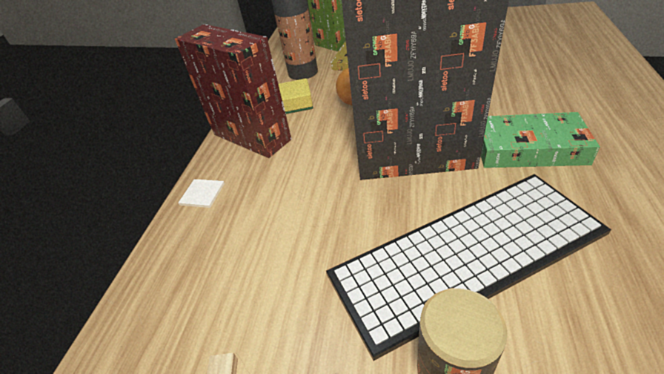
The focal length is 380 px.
If you measured from the camera, how much farther would pixel [496, 118] be than the keyboard seen at [460, 257], in metres? Tell me briefly.
About 0.167m.
dist the tile seen at [201, 193] to the keyboard seen at [460, 257], in metres? Tell me briefly.
It comes to 0.437m.
What depth would a depth sensor at the camera report for the box seen at [237, 87], in metres? Tell me briefly.
0.639m or so.
Which is the closer of the two, pixel [429, 355] or the tile seen at [201, 193]? Tell me briefly.
I'd say pixel [429, 355].
